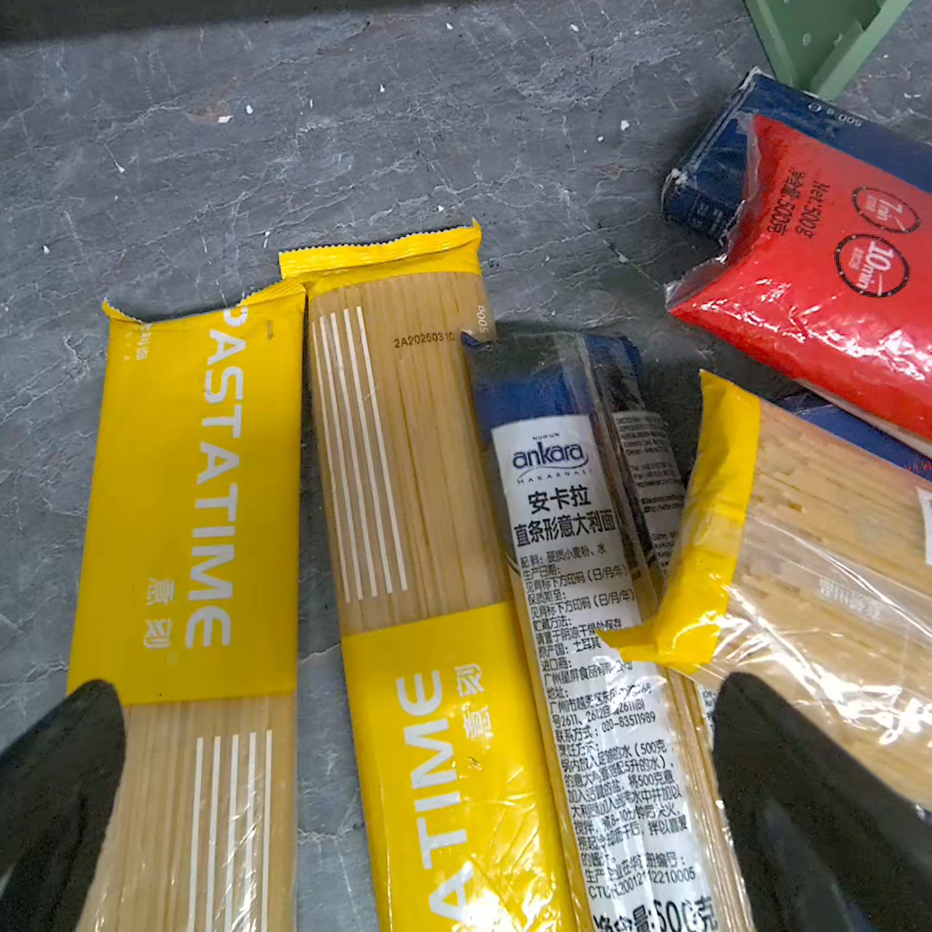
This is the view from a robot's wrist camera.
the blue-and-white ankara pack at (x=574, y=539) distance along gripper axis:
0.100 metres
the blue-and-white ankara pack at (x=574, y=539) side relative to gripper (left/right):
right
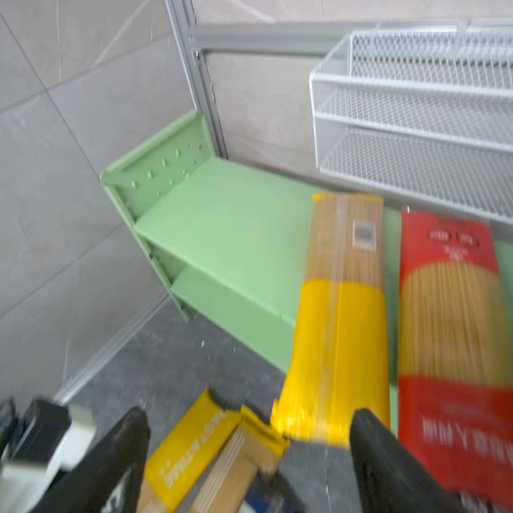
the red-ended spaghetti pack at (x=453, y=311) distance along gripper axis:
0.135 metres
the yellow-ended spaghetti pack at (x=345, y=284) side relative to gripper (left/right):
right
